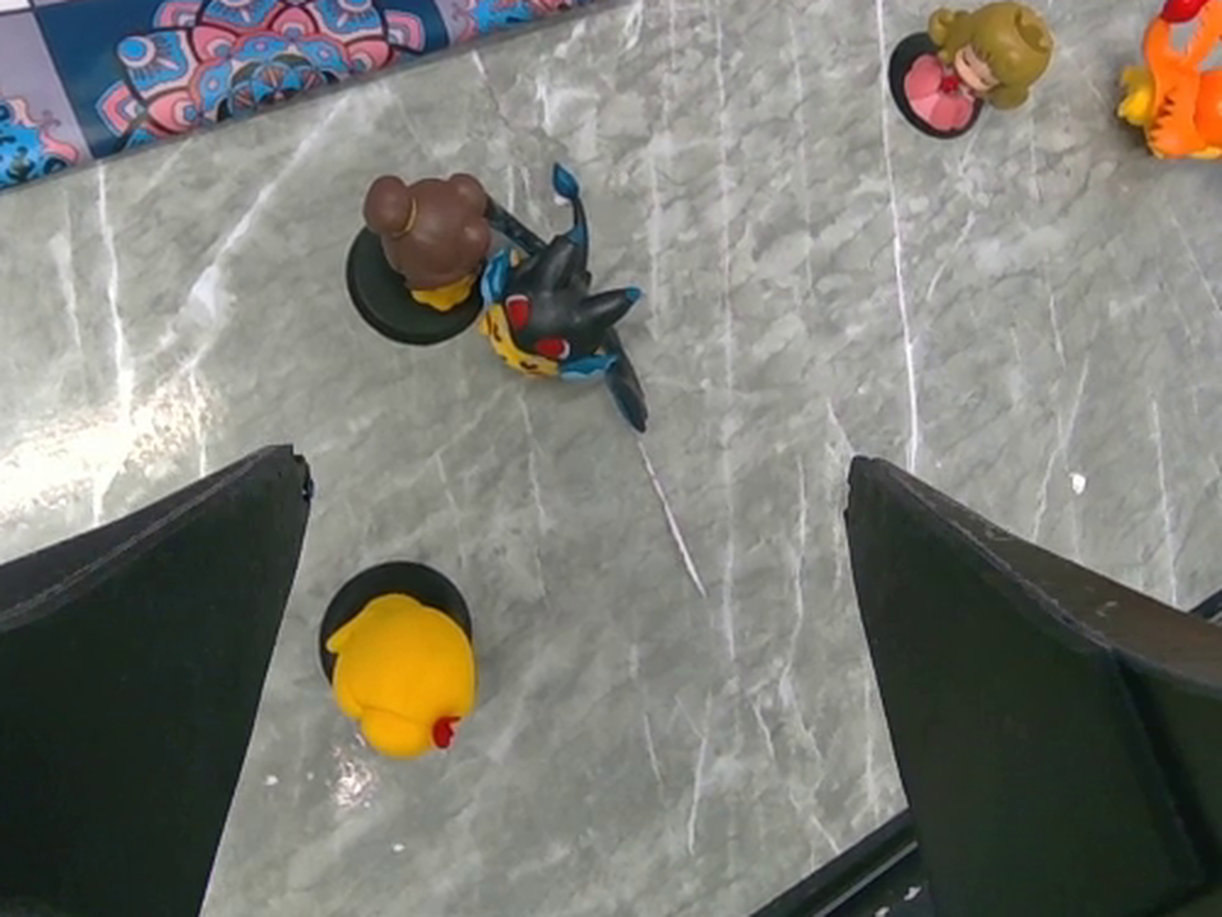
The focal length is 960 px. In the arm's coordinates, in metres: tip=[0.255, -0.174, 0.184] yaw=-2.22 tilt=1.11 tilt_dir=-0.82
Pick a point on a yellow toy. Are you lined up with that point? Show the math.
Yellow toy: at (397, 649)
Spot straight below the gripper: (420, 512)
Offset right in the picture ≈ -0.012 m
Offset up in the picture ≈ -0.038 m
Picture right, in the arm's axes = (cos(yaw), sin(yaw)) = (cos(-2.22), sin(-2.22)) = (-0.605, -0.797)
Picture up, in the arm's axes = (-sin(yaw), cos(yaw)) = (0.797, -0.605)
Move = offset right × picture right + offset up × picture up = -0.012 × (-0.605, -0.797) + (-0.038) × (0.797, -0.605) = (-0.023, 0.033) m
Target = tip + move = (0.255, -0.174) + (-0.023, 0.033) = (0.232, -0.141) m
Distance to move = √((-0.023)² + 0.033²) = 0.040 m
Lined up (within 0.02 m)? 0.040 ≥ 0.02, so no
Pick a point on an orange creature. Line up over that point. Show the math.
Orange creature: at (1193, 111)
Spot straight below the gripper: (420, 512)
Offset right in the picture ≈ 0.309 m
Offset up in the picture ≈ 0.175 m
Picture right, in the arm's axes = (cos(yaw), sin(yaw)) = (cos(-2.22), sin(-2.22)) = (-0.605, -0.797)
Picture up, in the arm's axes = (-sin(yaw), cos(yaw)) = (0.797, -0.605)
Move = offset right × picture right + offset up × picture up = 0.309 × (-0.605, -0.797) + 0.175 × (0.797, -0.605) = (-0.047, -0.352) m
Target = tip + move = (0.255, -0.174) + (-0.047, -0.352) = (0.208, -0.526) m
Distance to move = √((-0.047)² + (-0.352)²) = 0.355 m
Lined up to begin with (within 0.02 m)? 0.355 ≥ 0.02, so no
